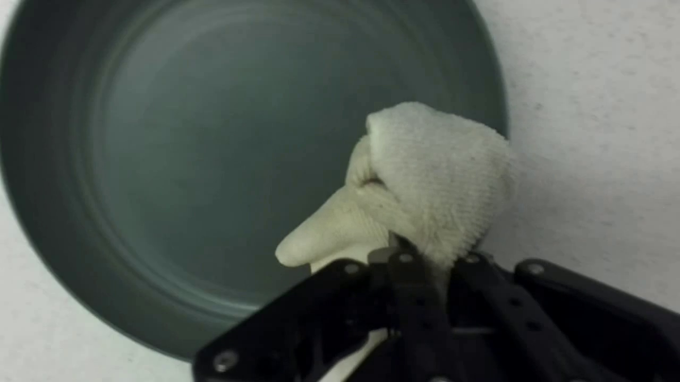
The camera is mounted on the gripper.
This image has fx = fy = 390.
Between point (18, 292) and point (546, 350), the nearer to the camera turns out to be point (546, 350).
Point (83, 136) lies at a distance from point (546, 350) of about 24.4 centimetres.
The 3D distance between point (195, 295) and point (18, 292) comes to 12.2 centimetres.
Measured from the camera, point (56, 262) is 21.7 centimetres away.
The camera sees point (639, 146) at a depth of 22.9 centimetres.
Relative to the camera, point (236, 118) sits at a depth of 22.2 centimetres.
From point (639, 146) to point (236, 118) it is 23.6 centimetres.
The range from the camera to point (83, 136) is 22.1 centimetres.
